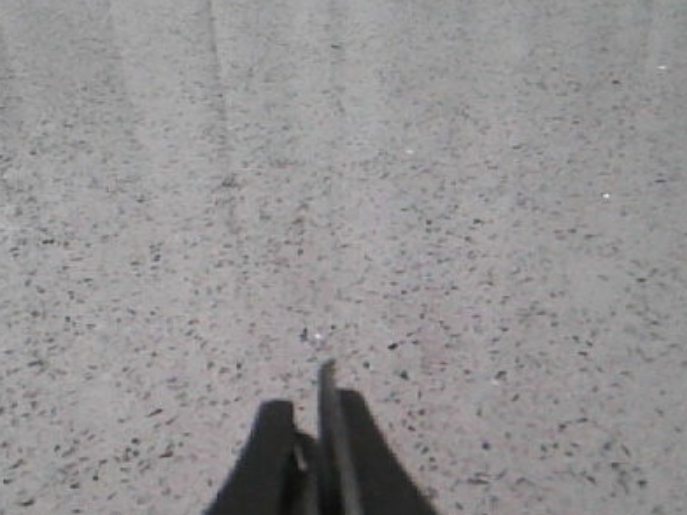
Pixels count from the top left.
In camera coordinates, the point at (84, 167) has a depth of 12.4 inches.
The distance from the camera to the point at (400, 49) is 15.9 inches.
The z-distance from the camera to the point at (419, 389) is 8.5 inches.
